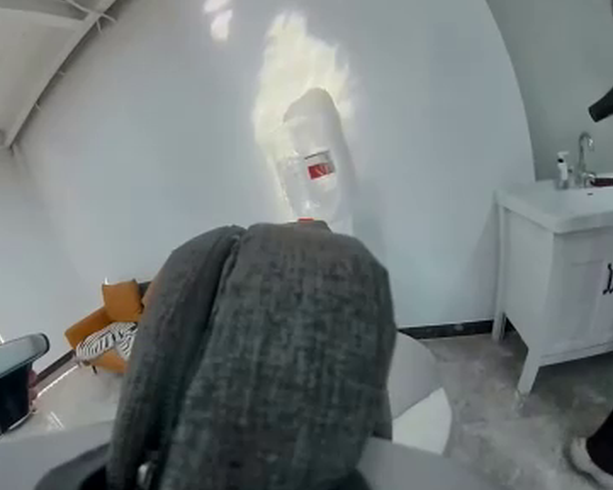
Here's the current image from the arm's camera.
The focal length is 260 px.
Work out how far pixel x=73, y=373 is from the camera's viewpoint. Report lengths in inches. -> 62.4 in
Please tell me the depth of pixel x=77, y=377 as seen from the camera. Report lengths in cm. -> 154.5 cm
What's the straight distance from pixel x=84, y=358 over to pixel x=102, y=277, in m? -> 0.857 m
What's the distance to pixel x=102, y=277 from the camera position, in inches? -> 75.3 in
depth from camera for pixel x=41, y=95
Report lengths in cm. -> 138.0 cm
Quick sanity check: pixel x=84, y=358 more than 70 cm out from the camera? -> yes
